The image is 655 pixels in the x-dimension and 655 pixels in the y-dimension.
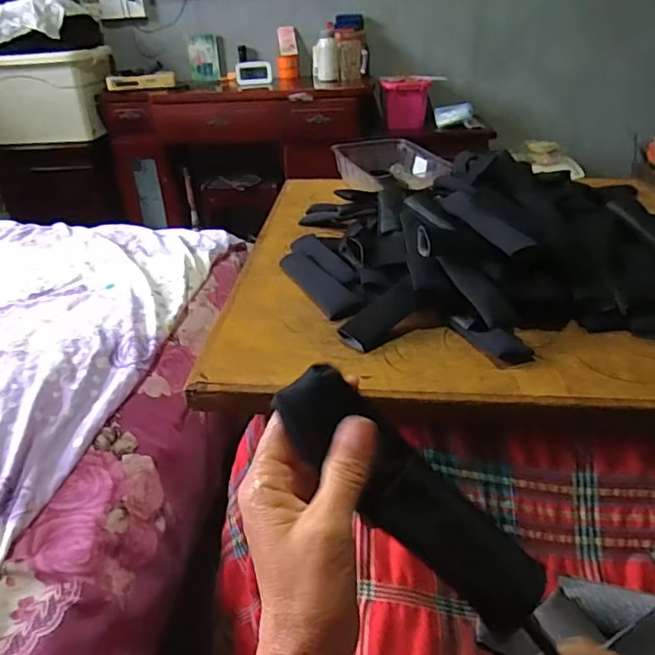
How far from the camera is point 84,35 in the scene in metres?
1.99

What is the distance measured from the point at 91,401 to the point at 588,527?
0.64 meters

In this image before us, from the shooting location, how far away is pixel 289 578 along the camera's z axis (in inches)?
9.52

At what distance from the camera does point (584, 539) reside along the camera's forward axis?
0.54 meters

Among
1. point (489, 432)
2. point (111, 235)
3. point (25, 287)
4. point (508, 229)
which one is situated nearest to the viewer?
point (489, 432)

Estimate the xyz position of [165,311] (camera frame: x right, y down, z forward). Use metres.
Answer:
(-0.286, -0.028, 0.923)

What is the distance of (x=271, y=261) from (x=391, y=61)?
5.618 ft

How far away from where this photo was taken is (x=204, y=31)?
216.5 cm

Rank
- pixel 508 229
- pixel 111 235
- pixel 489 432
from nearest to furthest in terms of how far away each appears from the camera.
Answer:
pixel 489 432, pixel 508 229, pixel 111 235

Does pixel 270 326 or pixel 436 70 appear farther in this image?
pixel 436 70

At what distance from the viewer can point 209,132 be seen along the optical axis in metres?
2.06

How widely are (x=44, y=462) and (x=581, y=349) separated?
25.57 inches

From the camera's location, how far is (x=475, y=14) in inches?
83.27

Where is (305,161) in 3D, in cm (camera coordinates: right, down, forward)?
(-8.7, -63.8, 201.9)

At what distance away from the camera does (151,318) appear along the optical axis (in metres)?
0.90

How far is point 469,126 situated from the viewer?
6.414 ft

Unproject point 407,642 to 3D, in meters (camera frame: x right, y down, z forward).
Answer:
(0.067, 0.265, 0.451)

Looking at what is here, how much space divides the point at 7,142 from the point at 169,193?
2.258ft

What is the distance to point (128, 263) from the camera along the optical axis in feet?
3.52

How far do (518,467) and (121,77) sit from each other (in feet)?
6.83

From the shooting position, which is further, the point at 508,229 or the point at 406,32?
the point at 406,32

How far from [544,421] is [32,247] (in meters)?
1.16

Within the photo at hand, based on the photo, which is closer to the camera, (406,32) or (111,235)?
(111,235)
